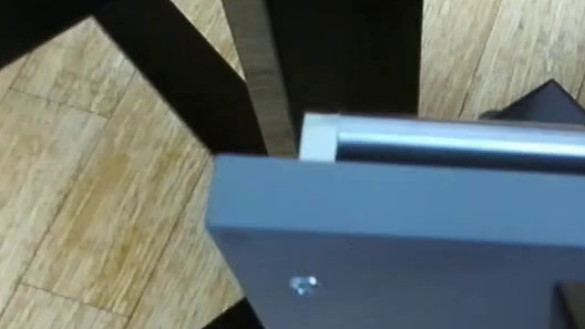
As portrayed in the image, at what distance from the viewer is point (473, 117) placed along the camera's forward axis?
1.01 metres

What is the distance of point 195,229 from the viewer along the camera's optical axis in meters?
0.98

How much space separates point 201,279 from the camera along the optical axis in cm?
95.1

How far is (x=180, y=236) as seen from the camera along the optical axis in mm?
978

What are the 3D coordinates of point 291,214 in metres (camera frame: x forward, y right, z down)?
(0.178, 0.000, 0.011)

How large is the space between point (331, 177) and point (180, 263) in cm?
80.1

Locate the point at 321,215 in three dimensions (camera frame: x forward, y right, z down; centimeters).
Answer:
(17.7, 0.6, 1.1)

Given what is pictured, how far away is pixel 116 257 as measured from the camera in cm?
97.6

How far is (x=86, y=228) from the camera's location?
996 mm

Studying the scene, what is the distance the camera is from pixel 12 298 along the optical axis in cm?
96.8

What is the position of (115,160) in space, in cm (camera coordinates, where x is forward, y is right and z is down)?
(103.3, -20.6, -0.2)

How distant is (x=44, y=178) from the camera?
1.03 meters

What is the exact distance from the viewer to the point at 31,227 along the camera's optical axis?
1006 millimetres

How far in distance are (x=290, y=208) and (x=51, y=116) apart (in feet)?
3.07
